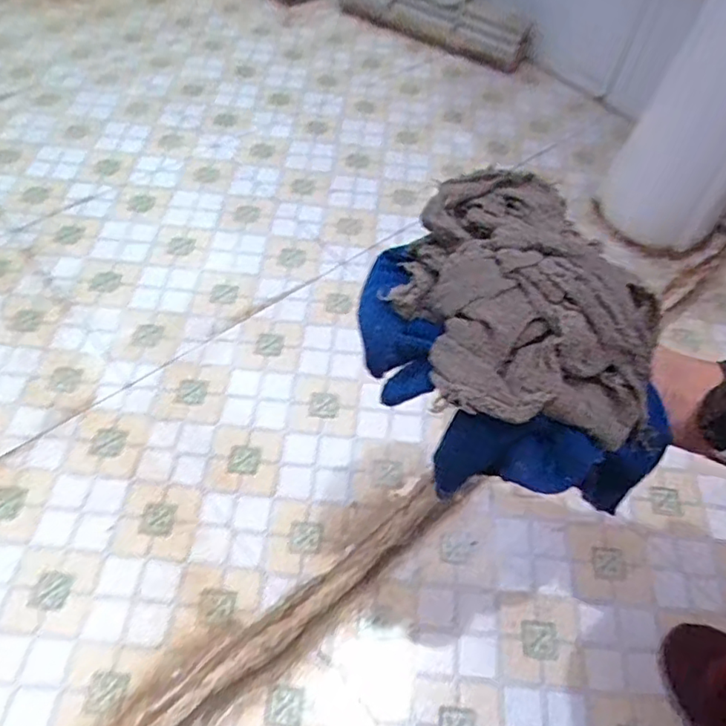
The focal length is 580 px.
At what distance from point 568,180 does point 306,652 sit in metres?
0.747

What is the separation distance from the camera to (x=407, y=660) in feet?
1.582

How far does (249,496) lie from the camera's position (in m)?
0.554

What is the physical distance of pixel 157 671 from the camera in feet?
1.528

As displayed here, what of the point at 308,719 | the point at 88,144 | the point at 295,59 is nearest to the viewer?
the point at 308,719

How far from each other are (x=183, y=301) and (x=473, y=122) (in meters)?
0.546

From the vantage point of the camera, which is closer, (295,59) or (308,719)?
(308,719)

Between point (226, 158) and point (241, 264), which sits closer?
point (241, 264)

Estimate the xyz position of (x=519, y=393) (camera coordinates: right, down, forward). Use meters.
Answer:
(0.074, 0.015, 0.276)

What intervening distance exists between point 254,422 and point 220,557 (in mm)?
137

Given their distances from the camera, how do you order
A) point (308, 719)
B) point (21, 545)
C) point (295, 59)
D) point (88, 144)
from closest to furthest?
point (308, 719) → point (21, 545) → point (88, 144) → point (295, 59)

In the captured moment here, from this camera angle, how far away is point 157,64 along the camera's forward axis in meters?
0.922

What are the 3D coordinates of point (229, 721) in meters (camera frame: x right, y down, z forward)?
(-0.103, 0.276, 0.447)

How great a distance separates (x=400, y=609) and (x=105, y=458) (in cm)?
31.2

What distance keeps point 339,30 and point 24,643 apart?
103.7 centimetres

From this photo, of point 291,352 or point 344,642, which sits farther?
point 291,352

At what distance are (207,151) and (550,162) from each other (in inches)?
20.16

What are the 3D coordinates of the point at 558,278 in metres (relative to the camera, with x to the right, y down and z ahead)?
(0.096, -0.042, 0.285)

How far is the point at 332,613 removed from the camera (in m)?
0.498

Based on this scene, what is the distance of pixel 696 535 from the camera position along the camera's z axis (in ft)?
1.829

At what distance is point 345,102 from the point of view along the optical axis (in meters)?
0.910

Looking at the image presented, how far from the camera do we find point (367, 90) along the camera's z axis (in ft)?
3.158

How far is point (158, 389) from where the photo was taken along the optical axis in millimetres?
611
